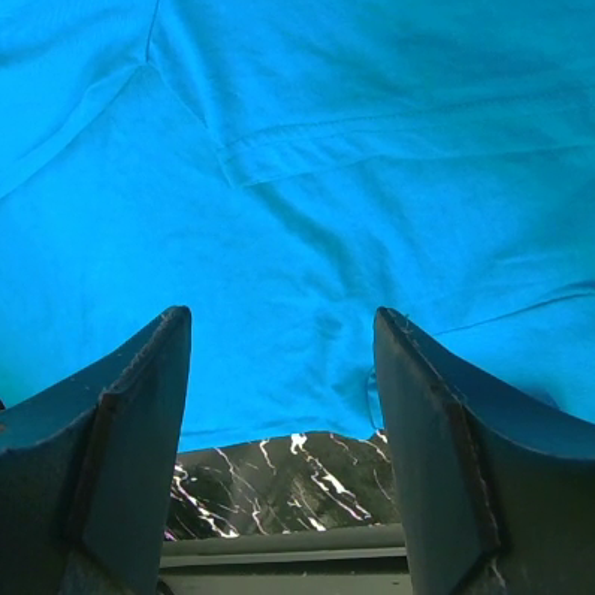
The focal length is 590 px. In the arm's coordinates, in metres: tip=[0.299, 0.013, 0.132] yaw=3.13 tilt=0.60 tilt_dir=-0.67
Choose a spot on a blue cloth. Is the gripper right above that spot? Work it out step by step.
Blue cloth: pixel (286, 108)
Going straight down, the gripper lands at: (419, 162)
Offset right in the image: about -0.060 m
Offset up in the image: about 0.015 m
Image right, in the arm's axes = (cos(yaw), sin(yaw)) = (cos(3.13), sin(3.13)) = (-1.000, 0.012)
Image up, in the arm's axes = (-sin(yaw), cos(yaw)) = (-0.012, -1.000)
Move = offset right * image right + offset up * image up = -0.060 * (-1.000, 0.012) + 0.015 * (-0.012, -1.000) = (0.060, -0.016) m
New position = tip + move = (0.299, 0.013) + (0.060, -0.016) = (0.359, -0.003) m
Length of the move = sqrt(0.060^2 + (-0.016)^2) = 0.062 m
Lined up (within 0.02 m)? 0.062 >= 0.02, so no
